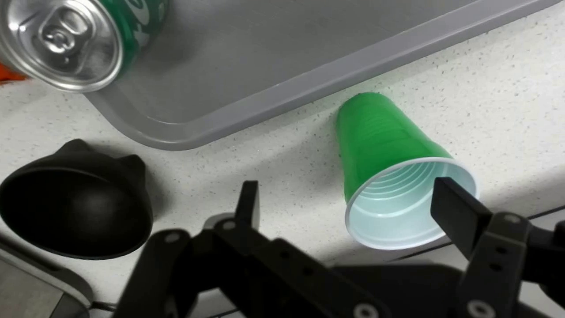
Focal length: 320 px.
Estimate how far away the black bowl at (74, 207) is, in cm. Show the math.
Physical size ≈ 11.7 cm
Opposite edges: (76, 140), (76, 258)
Apparent size = 258 - 140 = 118 px
Distance from the camera = focal length * physical size / apparent size = 320 * 11.7 / 118 = 31.7 cm
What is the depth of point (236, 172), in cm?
34.6
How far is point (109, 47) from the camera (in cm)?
15.1
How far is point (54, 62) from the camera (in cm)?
15.1
